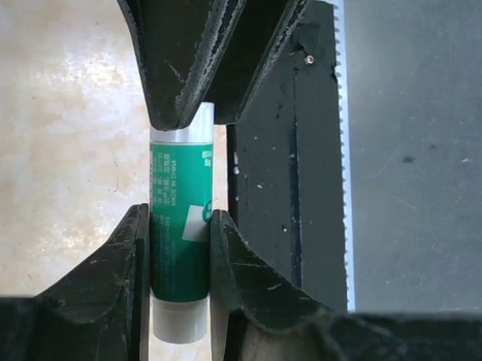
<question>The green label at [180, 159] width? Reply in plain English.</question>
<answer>In reality, the green label at [180, 159] is 1.6 cm wide.</answer>
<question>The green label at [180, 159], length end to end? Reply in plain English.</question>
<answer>At full length, the green label at [180, 159] measures close to 4.7 cm.</answer>
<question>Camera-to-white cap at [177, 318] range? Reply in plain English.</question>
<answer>The depth of the white cap at [177, 318] is 13.3 cm.</answer>
